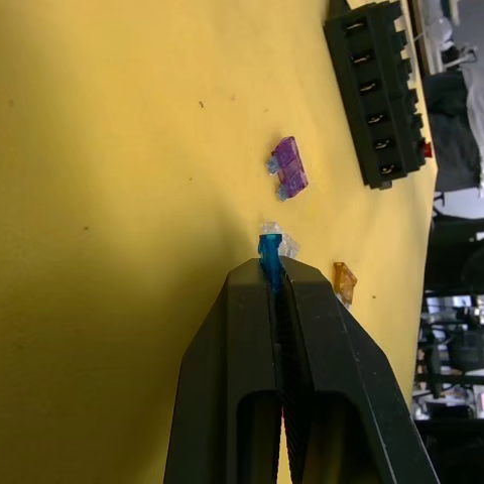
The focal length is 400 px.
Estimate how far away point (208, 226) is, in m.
0.10
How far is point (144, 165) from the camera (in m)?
0.08
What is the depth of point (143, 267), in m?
0.08
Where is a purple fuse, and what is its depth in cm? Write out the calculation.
Position in the image: (285, 161)
Edges: (278, 145), (294, 195)
Span in pixels = √((294 − 278)² + (195 − 145)²) = 52 px
True span ≈ 1.8 cm
Depth = focal length × true span ÷ span in pixels = 400 × 1.8 ÷ 52 = 13.8 cm
